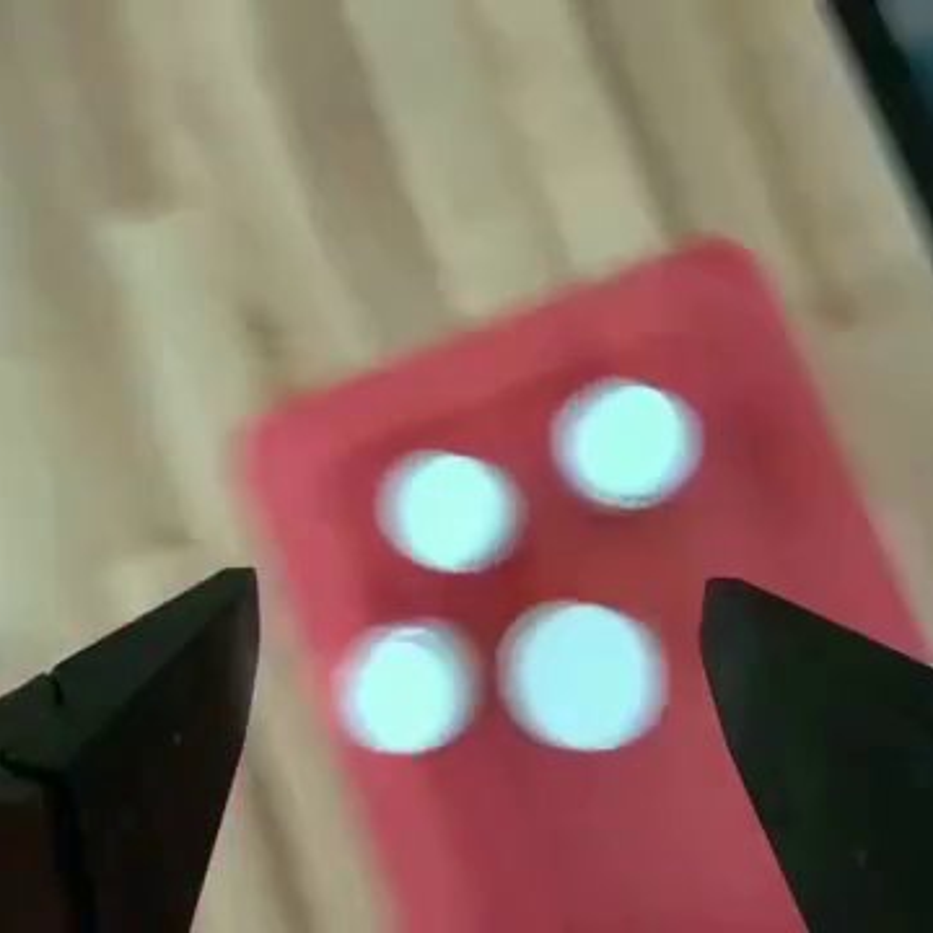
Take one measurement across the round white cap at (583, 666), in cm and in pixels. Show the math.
Real span ~ 4.4 cm
Edges: (583, 605), (583, 750)
Apparent span = 750 - 605 = 145 px
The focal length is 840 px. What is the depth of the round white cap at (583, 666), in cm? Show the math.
Distance = focal length * real span / apparent span = 840 * 4.4 / 145 = 25.5 cm
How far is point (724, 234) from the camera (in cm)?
33.3
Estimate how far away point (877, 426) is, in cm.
31.9
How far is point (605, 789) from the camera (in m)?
0.320
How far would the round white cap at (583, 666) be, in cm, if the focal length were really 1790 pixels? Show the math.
Distance = focal length * real span / apparent span = 1790 * 4.4 / 145 = 54.3 cm
